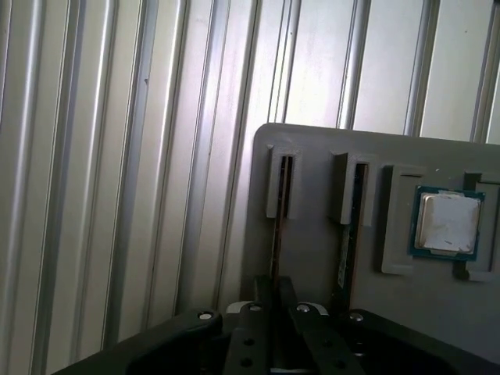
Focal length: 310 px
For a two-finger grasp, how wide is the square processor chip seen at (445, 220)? Approx. 3.4cm.
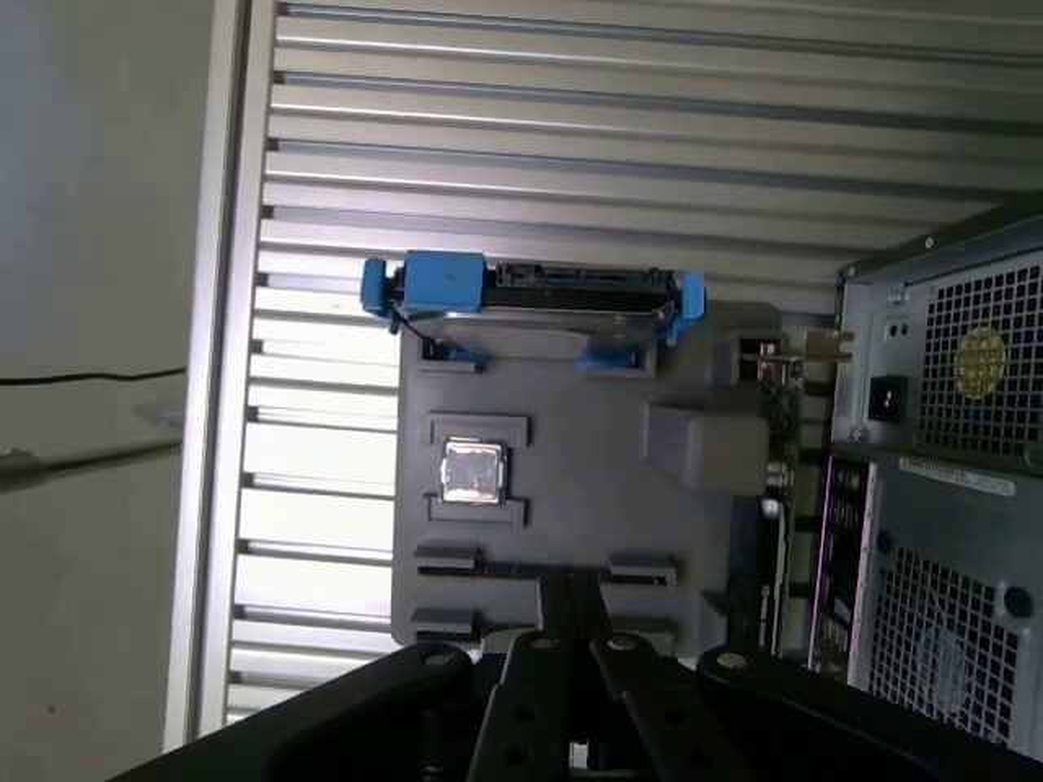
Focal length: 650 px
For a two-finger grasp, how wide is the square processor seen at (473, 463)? Approx. 3.6cm.
